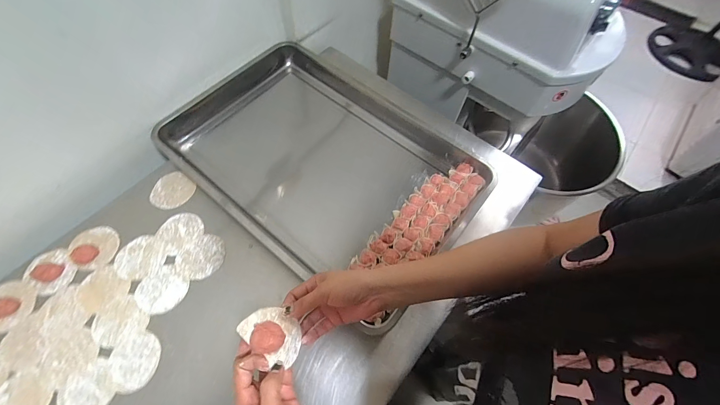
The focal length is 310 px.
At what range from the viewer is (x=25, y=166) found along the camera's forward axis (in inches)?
26.79

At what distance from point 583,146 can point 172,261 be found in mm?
1205

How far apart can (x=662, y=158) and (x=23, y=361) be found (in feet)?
7.350

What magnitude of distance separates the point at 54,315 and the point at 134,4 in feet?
1.746

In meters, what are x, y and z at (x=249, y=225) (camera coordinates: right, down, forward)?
(-0.186, 0.038, 0.521)

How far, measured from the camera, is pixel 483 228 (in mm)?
579

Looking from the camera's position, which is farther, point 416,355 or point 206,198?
point 206,198

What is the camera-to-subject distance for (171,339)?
1.598 ft

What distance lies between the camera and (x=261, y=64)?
0.707m

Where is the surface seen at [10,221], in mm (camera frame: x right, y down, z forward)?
(-885, 49, 784)

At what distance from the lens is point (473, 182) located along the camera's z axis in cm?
58.8

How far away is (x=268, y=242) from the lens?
516mm

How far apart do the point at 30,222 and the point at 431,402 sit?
1.293 m

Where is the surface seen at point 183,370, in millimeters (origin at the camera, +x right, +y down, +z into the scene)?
(-268, 254, 469)

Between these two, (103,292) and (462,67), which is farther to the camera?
(462,67)

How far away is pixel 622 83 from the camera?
1.483m

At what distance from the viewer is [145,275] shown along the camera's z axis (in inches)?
20.74

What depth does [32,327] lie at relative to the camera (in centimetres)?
48.1

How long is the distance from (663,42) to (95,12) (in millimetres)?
2443

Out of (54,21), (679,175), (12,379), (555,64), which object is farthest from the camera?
(679,175)

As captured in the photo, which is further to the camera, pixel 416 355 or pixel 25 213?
pixel 25 213

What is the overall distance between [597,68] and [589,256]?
64.4 cm

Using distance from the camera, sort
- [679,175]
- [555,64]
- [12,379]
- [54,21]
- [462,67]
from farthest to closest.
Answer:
[679,175]
[462,67]
[555,64]
[54,21]
[12,379]
